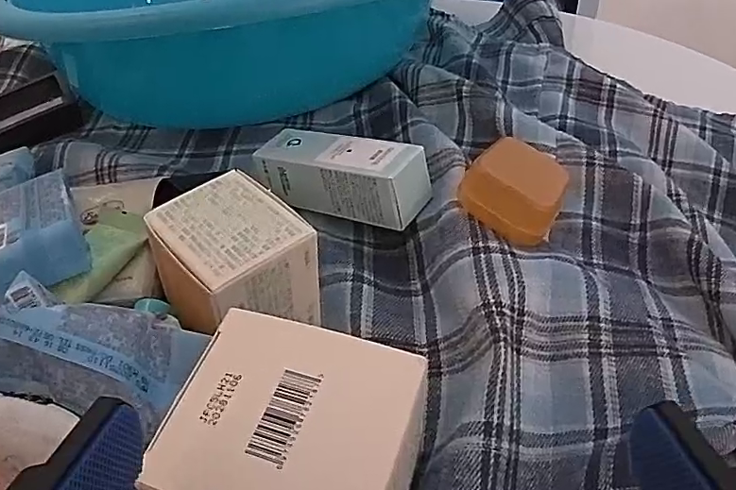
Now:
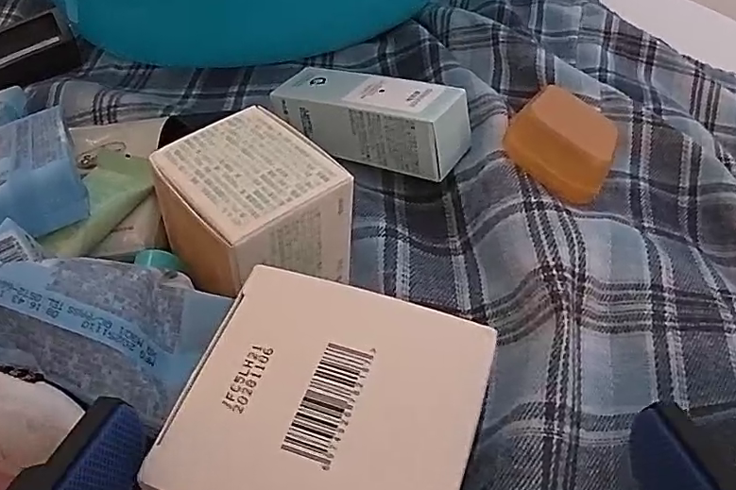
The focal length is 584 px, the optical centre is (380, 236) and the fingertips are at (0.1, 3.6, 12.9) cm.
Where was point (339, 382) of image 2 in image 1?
[293, 401]
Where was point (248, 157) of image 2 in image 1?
[226, 216]
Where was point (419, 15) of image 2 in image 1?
[392, 72]
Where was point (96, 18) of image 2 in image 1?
[95, 83]
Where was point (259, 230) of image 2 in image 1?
[235, 279]
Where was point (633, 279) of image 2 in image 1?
[572, 312]
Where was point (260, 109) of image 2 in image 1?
[239, 172]
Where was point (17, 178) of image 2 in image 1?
[27, 236]
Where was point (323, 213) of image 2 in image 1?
[292, 264]
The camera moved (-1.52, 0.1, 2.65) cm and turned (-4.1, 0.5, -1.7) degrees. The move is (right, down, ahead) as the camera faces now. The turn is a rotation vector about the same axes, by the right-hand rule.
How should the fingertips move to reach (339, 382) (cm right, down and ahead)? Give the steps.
In image 1: (293, 401)
Lens distortion: small
Corrected for the turn = (293, 401) rotated by (4.1, -0.5, 1.7) degrees = (285, 354)
Shift in x = 285 - 339 = -54 px
Pixels from centre = 285 - 380 = -95 px
Depth = (focal length × move right - pixels from centre × move ahead) / shift = (584 × (-1.52) - (-95) × 2.65) / (-54) = (-887.68 - (-251.75)) / (-54) = -635.93 / (-54) = 11.8 cm
Right of the camera = (x - centre x) × depth / focal length = (339 - 380) × 11.8 / 584 = -0.8 cm
Down from the camera = (y - centre y) × depth / focal length = (382 - 236) × 11.8 / 584 = 3.0 cm
From the fingertips = (right, down, depth) - fingertips = (-0.8, 3.0, 11.8) - (0.1, 3.6, 12.9) = (-0.9, -0.6, -1.1) cm
Would closing now pinch that exact spot? yes
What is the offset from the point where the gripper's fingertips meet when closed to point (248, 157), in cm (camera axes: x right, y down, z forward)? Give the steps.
In image 1: (226, 216)
Lens distortion: small
Corrected for the turn = (226, 216) rotated by (4.1, -0.5, 1.7) degrees = (221, 169)
Shift in x = 221 - 248 = -27 px
Pixels from centre = 221 - 380 = -159 px
Depth = (focal length × move right - pixels from centre × move ahead) / shift = (584 × (-1.52) - (-159) × 2.65) / (-27) = (-887.68 - (-421.35)) / (-27) = -466.33 / (-27) = 17.3 cm
Right of the camera = (x - centre x) × depth / focal length = (248 - 380) × 17.3 / 584 = -3.9 cm
Down from the camera = (y - centre y) × depth / focal length = (157 - 236) × 17.3 / 584 = -2.3 cm
From the fingertips = (right, down, depth) - fingertips = (-3.9, -2.3, 17.3) - (0.1, 3.6, 12.9) = (-4.0, -5.9, 4.4) cm
Would closing now pinch that exact spot? no
